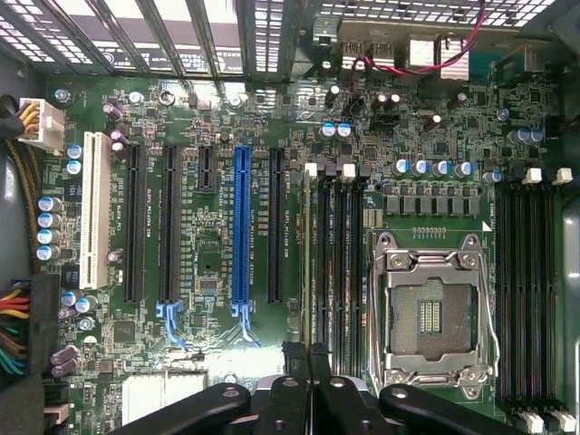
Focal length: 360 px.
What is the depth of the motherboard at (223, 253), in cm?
22.0
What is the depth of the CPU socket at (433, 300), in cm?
22.2
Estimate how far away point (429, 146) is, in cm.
22.7
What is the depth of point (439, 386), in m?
0.22
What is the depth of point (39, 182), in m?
0.20
